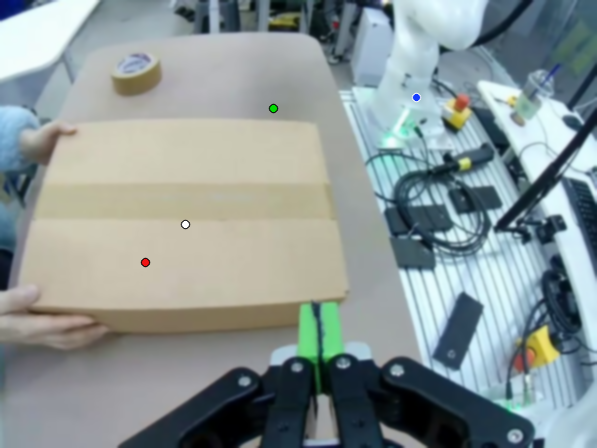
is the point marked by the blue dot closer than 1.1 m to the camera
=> Yes.
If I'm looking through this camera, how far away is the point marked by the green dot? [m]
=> 0.620 m.
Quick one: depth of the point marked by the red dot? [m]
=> 0.318 m.
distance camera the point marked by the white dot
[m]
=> 0.348 m.
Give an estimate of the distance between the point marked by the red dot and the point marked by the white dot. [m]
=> 0.060 m.
